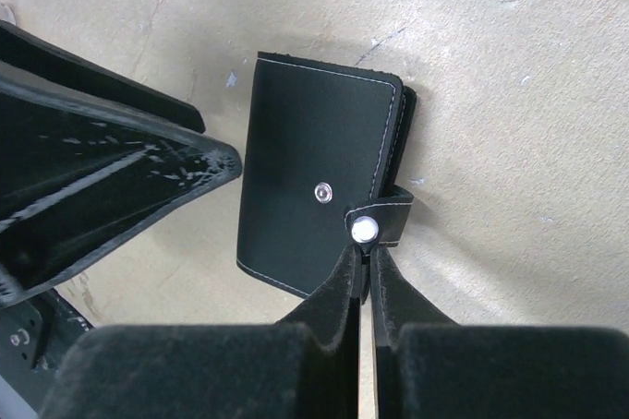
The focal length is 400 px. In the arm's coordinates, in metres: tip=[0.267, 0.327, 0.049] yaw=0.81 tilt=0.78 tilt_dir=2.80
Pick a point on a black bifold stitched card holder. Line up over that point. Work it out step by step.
Black bifold stitched card holder: pixel (332, 110)
Going straight down, the gripper lands at: (399, 229)
Gap right in the image ≈ -0.021 m
Gap up in the image ≈ 0.053 m
Image right, in the arm's axes = (cos(yaw), sin(yaw)) = (cos(0.81), sin(0.81)) = (0.689, 0.724)
Image up, in the arm's axes = (-sin(yaw), cos(yaw)) = (-0.724, 0.689)
Move = gap right · image right + gap up · image up = -0.021 · (0.689, 0.724) + 0.053 · (-0.724, 0.689) = (-0.053, 0.021) m
New position = tip + move = (0.267, 0.327) + (-0.053, 0.021) = (0.214, 0.348) m
Distance to move = √((-0.053)² + 0.021²) = 0.057 m
Lined up already (within 0.02 m)? 0.057 ≥ 0.02, so no
